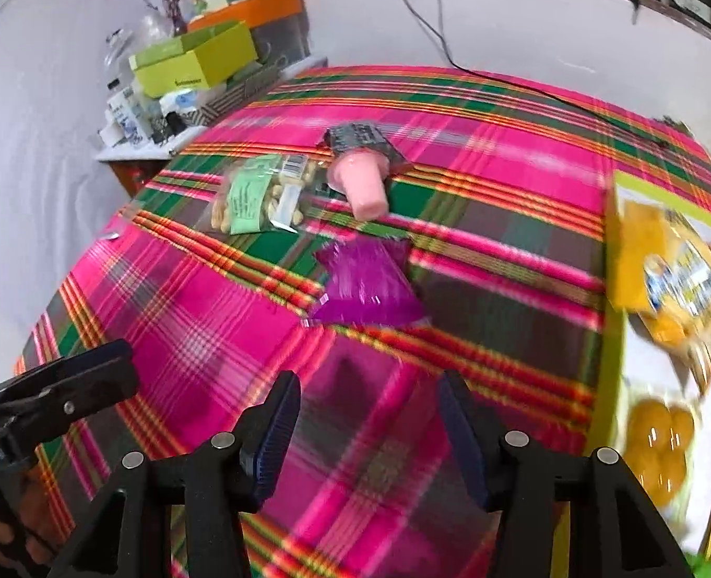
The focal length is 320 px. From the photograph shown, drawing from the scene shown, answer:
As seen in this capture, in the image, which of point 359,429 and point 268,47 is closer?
point 359,429

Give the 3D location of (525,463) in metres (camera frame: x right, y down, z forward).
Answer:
(0.041, 0.042, 0.061)

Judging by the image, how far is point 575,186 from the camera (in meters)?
0.21

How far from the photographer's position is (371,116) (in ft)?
1.12

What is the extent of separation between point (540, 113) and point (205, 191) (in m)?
0.40

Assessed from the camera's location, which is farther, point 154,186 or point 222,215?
point 154,186

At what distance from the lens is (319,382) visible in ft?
0.54

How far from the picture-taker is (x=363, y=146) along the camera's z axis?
0.26 meters

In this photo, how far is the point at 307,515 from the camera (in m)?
0.12

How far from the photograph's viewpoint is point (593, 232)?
0.602 ft

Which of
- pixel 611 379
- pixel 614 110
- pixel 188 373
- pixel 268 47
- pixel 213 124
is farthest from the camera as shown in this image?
pixel 268 47

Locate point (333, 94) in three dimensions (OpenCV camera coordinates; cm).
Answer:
(-3.6, -29.4, 42.1)

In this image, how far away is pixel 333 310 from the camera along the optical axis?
0.523 feet

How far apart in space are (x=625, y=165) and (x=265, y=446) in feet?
1.22

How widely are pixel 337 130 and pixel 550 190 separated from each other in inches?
7.57

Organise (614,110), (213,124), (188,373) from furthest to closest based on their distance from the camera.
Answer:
(213,124), (614,110), (188,373)

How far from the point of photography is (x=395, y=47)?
59.0cm

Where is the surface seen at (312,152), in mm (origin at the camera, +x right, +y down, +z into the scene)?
(-45, -142, 310)

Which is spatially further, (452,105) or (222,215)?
(452,105)

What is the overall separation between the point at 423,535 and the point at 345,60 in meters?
0.91

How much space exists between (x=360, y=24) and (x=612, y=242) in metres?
0.75

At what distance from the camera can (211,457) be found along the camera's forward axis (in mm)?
69

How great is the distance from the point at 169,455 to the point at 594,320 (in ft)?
0.87
